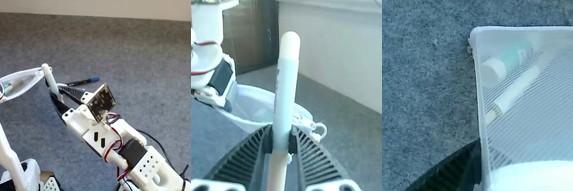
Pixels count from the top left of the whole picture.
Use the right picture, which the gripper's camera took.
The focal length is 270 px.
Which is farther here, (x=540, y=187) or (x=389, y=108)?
(x=389, y=108)

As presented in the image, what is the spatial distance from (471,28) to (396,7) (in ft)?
0.25

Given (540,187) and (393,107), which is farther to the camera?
(393,107)

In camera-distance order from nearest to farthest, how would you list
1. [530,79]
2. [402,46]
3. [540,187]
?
[540,187] → [530,79] → [402,46]

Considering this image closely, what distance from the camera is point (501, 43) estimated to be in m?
0.26

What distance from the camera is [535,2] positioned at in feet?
0.89

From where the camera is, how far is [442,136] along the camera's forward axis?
261mm

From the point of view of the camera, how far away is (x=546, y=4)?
0.27 m

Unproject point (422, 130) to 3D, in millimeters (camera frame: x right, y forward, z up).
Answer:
(-53, 262, -33)

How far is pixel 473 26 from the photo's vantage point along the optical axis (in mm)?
272

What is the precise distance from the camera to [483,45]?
0.846 feet

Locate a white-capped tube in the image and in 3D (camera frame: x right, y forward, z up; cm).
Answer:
(499,66), at (2.0, 24.5, 2.6)

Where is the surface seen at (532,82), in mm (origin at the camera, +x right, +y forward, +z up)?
(47, 235, 11)

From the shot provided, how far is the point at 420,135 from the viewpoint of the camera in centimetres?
26.2

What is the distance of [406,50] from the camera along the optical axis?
0.892 feet

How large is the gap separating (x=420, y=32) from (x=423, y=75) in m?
0.04

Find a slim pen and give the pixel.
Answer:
(514, 91)

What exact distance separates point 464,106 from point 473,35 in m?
0.07

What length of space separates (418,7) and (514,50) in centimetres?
10.5
